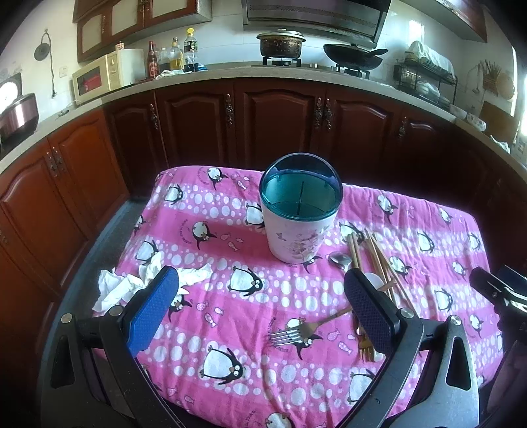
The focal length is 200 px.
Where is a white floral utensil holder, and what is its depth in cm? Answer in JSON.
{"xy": [299, 220], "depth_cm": 24.7}
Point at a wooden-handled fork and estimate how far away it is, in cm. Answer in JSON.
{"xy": [296, 333], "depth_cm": 23.8}
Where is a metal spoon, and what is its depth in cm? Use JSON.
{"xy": [341, 260], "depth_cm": 32.7}
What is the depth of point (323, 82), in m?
0.693
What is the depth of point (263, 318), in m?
0.255
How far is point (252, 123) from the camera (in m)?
0.864
